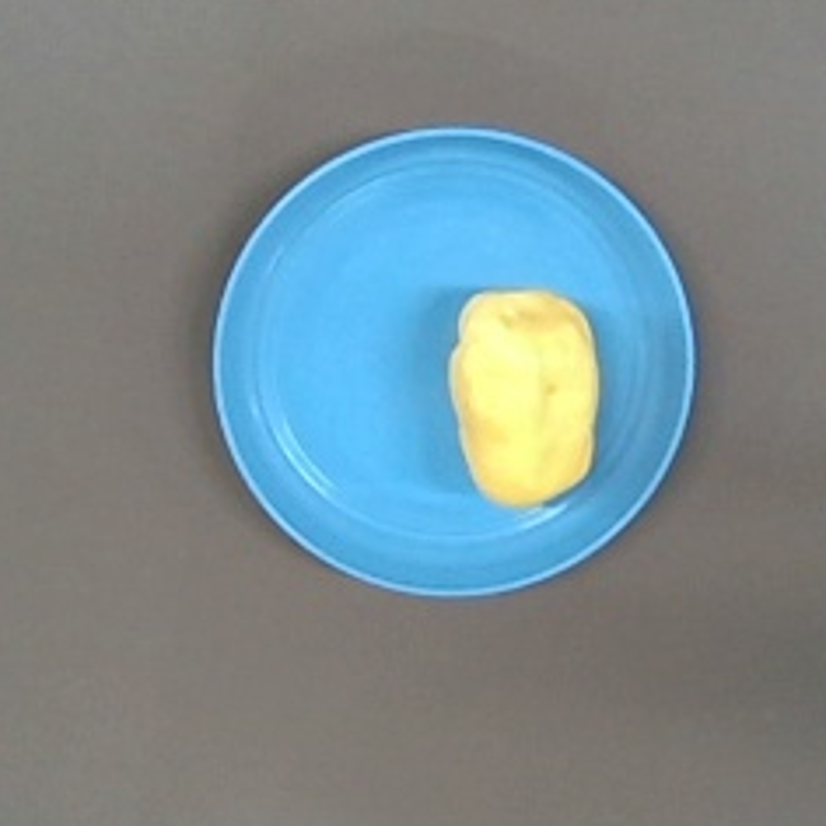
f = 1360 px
> Measured side to side, is the blue plate near (351, 281) larger than 28 cm?
no
